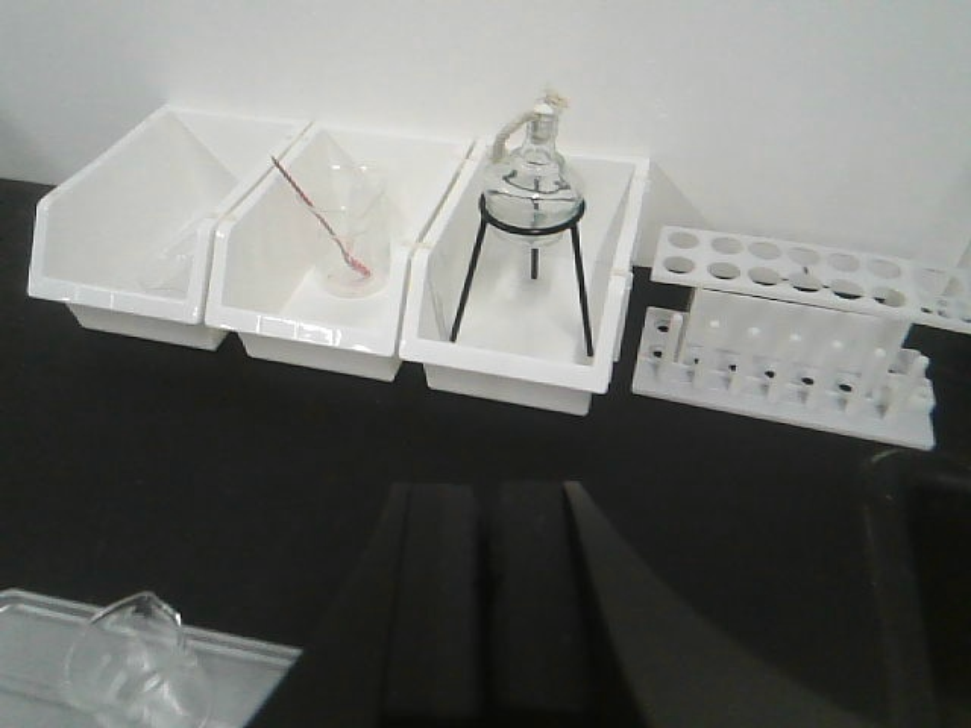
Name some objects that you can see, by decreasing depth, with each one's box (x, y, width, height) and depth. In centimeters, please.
1. clear glass beaker: [137, 220, 63, 77]; 70.9 cm
2. white plastic bin: [29, 106, 281, 244]; 68.1 cm
3. clear glass beaker: [314, 158, 77, 139]; 67.1 cm
4. white plastic bin: [399, 155, 250, 261]; 64.7 cm
5. white plastic bin: [206, 124, 266, 257]; 63.2 cm
6. white test tube rack: [633, 228, 338, 221]; 56.2 cm

